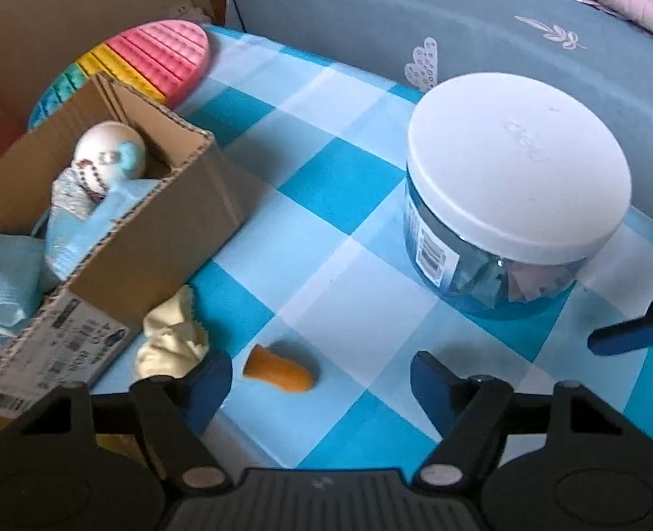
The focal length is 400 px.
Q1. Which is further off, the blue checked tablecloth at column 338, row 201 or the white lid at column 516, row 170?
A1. The blue checked tablecloth

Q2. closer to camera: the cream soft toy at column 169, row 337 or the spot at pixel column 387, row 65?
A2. The cream soft toy at column 169, row 337

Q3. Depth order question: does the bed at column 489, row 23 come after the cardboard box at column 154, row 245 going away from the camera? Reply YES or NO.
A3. YES

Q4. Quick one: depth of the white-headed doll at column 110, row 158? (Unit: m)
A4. 0.194 m

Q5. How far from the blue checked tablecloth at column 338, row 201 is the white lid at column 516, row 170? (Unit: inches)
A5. 4.3 in

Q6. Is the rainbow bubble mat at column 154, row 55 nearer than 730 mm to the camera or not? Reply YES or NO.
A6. YES

